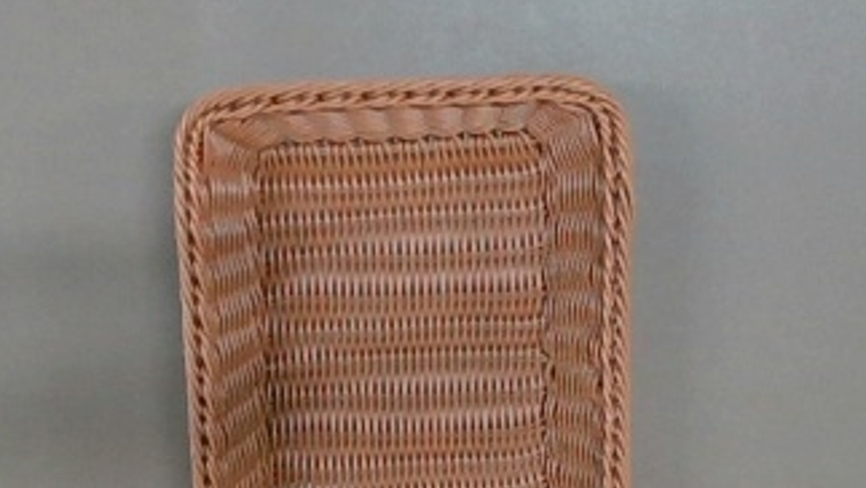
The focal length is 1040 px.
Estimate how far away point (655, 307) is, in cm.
62.8
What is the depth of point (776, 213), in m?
0.619
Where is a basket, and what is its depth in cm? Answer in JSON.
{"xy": [406, 248], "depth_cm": 62.3}
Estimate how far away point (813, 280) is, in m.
0.625
